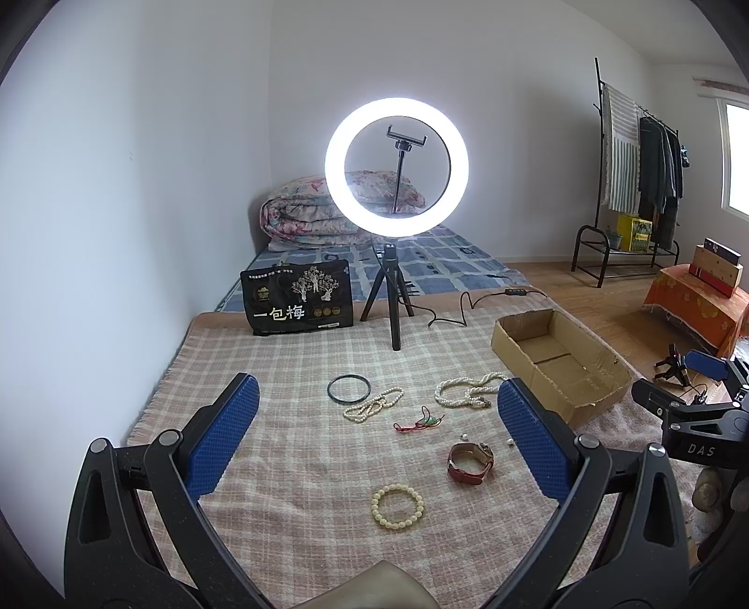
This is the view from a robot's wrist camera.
**As seen in the photo, which lies farther from the camera: the cardboard box at (576, 375) or the red watch?**
The cardboard box

**Range to the blanket at (300, 214) (metres)? Round it.**
1.18 m

**Say how far the blanket at (300, 214) is from the red watch at (482, 453). Measure in metres. Round it.**
1.13 m

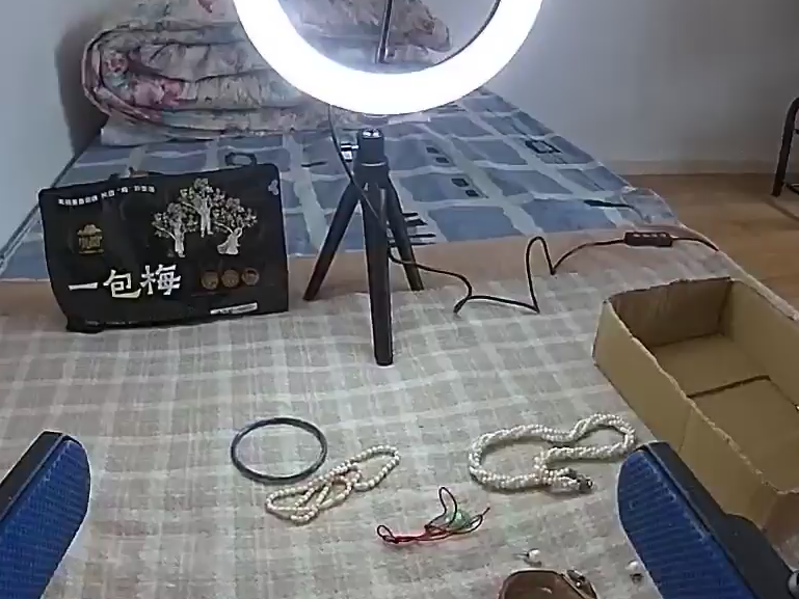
**As seen in the photo, which lies farther from the camera: the blanket at (168, 66) or the tripod at (371, 188)?**
The blanket

**Range to the red watch (metres)? Round it.**
0.32 m

**Say how far the blanket at (168, 66) is from the red watch at (566, 587). Measure in metres. Round it.**
1.13 m

